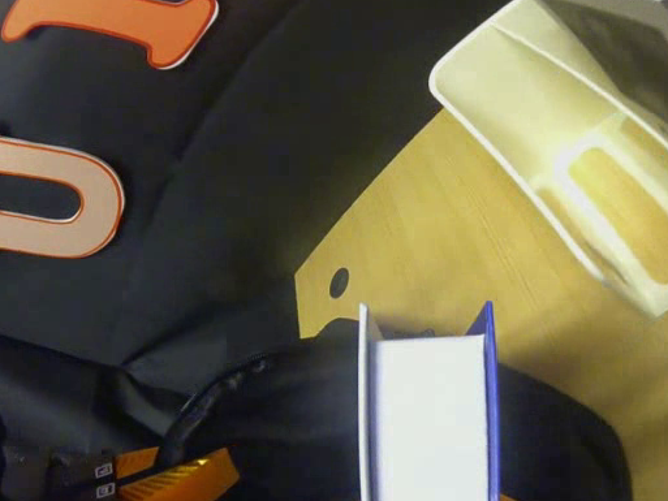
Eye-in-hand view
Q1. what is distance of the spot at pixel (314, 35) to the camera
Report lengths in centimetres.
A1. roughly 46.1 cm

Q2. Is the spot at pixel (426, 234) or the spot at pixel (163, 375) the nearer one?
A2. the spot at pixel (426, 234)

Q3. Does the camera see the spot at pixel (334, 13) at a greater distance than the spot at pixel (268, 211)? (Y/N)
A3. N

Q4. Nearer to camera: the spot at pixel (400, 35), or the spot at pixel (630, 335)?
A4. the spot at pixel (630, 335)

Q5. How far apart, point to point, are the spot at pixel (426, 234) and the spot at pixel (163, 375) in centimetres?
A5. roughly 78.2 cm

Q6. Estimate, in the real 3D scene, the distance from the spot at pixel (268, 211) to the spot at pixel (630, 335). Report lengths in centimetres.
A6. roughly 56.5 cm

